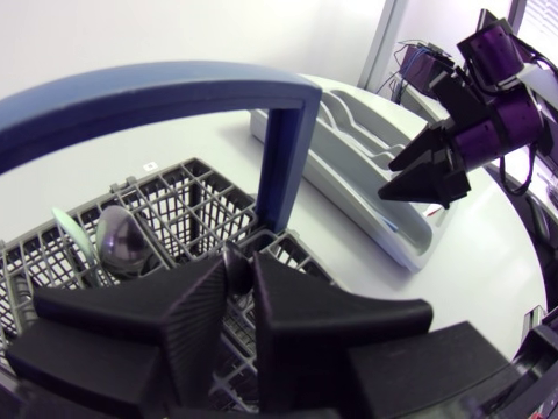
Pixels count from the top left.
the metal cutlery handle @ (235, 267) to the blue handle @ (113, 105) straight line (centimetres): 7.7
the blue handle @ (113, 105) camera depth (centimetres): 3.6
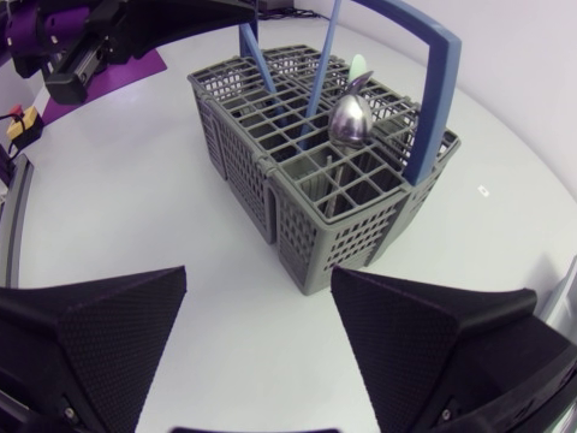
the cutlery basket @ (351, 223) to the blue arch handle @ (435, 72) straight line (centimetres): 8.7
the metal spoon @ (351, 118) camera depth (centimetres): 15.5
